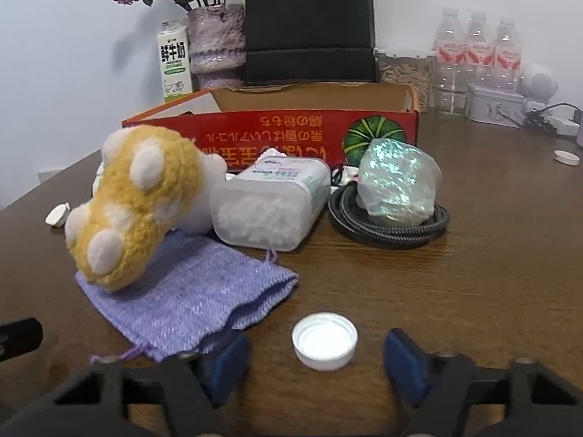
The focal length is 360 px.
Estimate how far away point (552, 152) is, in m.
0.457
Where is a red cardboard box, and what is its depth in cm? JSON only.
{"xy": [328, 120], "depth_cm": 31.7}
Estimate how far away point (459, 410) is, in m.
0.067
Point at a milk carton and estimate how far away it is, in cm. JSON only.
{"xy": [174, 61], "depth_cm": 69.5}
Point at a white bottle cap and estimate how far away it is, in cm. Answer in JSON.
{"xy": [322, 338], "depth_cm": 16.8}
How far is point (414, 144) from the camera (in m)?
0.317
